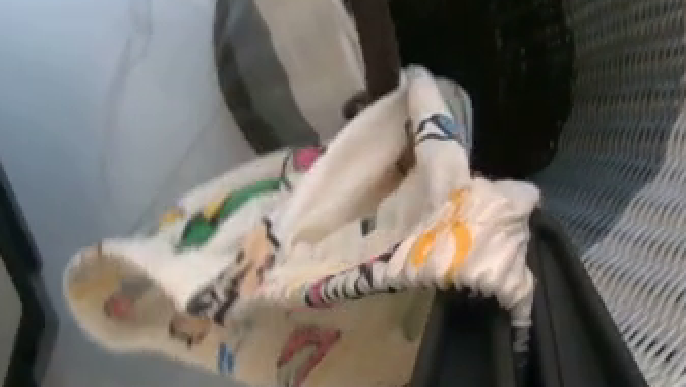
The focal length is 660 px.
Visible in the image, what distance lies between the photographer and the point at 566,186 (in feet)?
1.849

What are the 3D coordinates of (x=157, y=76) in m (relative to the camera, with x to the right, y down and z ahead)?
(-0.158, -0.101, 0.617)

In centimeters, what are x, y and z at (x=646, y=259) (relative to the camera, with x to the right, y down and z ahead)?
(19.8, 4.3, 40.5)

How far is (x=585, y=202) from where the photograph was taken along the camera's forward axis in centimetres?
51.7

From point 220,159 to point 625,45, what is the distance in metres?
0.382

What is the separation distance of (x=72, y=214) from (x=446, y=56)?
40.0 cm

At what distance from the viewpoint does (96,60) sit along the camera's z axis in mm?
604

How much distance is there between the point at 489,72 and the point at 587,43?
12.0cm

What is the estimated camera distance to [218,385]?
656 millimetres

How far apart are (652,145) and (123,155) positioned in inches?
17.55

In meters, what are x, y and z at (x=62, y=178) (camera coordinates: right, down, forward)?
(-0.234, -0.011, 0.601)

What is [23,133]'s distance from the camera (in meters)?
0.593

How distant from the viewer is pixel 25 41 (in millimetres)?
590

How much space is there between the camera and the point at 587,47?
2.055ft

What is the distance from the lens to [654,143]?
487 mm

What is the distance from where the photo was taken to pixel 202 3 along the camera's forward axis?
0.623 m

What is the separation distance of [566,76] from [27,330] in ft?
1.713

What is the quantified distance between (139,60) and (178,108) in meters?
0.051
